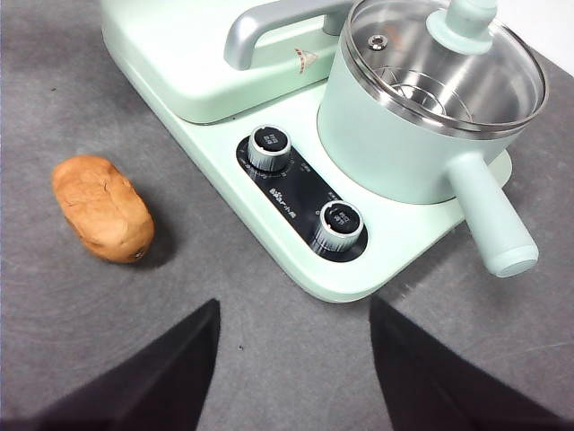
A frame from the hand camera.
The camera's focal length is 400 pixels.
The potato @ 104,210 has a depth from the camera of 28.9 cm.
